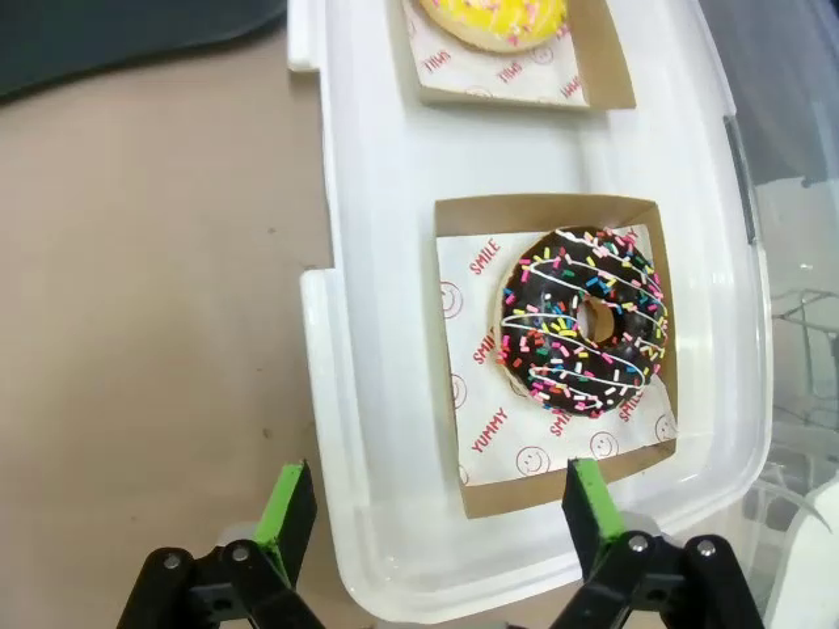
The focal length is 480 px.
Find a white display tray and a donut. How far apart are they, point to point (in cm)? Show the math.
White display tray: at (417, 562), depth ≈ 20.4 cm
Donut: at (578, 267), depth ≈ 20.0 cm
Offset across the image ≈ 15.2 cm
Depth offset = 20.4 − 20.0 = 0.4 cm
Straight-line distance = √(offset across the image² + depth offset²) = √(15.2² + 0.4²) = 15.2 cm
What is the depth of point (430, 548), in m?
0.21
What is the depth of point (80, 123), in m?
0.19
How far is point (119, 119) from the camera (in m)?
0.20
